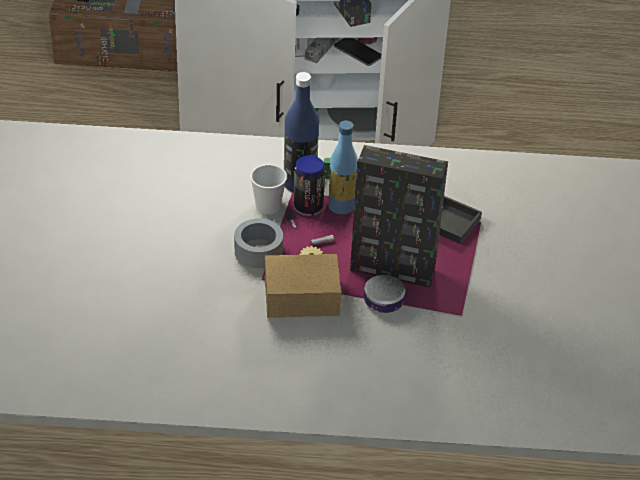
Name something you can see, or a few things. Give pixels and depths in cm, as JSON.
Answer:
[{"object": "cup", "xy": [268, 187], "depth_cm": 323.3}, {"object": "jar", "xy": [309, 185], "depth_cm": 322.8}]

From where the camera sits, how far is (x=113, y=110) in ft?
16.211

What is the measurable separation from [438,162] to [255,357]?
0.537m

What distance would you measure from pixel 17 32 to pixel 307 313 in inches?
100.91

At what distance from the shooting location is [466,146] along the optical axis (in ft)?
15.971

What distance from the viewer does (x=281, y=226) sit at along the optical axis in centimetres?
327.1

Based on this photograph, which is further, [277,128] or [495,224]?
[277,128]

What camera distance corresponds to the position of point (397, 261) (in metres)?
3.121

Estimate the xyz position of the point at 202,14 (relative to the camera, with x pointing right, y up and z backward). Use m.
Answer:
(-0.349, 0.670, -4.413)

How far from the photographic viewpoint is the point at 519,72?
5168mm

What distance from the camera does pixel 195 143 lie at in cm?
347.0

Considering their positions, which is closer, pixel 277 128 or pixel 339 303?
pixel 339 303

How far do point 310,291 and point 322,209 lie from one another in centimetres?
32.4

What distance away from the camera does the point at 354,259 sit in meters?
3.151

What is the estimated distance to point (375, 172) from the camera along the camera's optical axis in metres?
2.972

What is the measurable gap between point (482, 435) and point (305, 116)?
0.809 metres

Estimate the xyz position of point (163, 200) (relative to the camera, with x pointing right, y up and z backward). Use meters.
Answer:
(-0.350, 0.088, -3.324)

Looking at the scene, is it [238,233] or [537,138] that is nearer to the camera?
[238,233]
